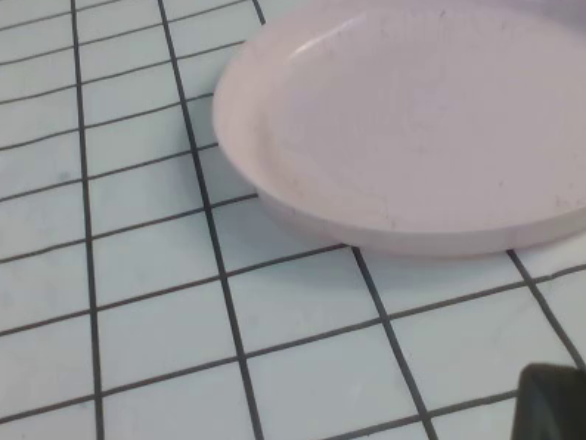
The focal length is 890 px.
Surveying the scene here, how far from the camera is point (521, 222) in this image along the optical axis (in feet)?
0.96

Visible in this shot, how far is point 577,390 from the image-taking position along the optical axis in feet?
0.34

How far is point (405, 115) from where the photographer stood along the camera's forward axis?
0.37m

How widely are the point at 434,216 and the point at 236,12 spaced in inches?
7.74

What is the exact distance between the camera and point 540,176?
12.91 inches

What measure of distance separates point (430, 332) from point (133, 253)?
11.9cm

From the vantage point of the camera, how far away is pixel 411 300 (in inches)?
11.75

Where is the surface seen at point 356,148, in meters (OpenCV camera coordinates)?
(0.025, -0.029, 0.359)

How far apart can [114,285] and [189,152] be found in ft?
0.26

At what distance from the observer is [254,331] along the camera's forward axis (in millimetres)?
300

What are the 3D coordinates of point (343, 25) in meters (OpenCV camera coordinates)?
(0.023, -0.091, 0.421)

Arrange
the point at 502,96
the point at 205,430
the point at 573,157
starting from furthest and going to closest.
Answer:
the point at 502,96 → the point at 573,157 → the point at 205,430

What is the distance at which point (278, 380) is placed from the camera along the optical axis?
28.3 cm

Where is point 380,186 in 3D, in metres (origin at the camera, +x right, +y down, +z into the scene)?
(0.033, -0.013, 0.339)

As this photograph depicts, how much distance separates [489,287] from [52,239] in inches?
6.73

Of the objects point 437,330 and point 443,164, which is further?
point 443,164

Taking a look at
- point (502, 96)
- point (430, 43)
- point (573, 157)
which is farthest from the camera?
point (430, 43)

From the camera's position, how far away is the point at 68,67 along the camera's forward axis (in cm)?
45.3

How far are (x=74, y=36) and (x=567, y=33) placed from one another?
0.25 metres

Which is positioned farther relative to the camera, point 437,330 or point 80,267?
point 80,267

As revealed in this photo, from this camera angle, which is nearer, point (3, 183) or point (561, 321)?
point (561, 321)

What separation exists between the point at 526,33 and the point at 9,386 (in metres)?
0.26

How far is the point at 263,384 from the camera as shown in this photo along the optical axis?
28.2 centimetres
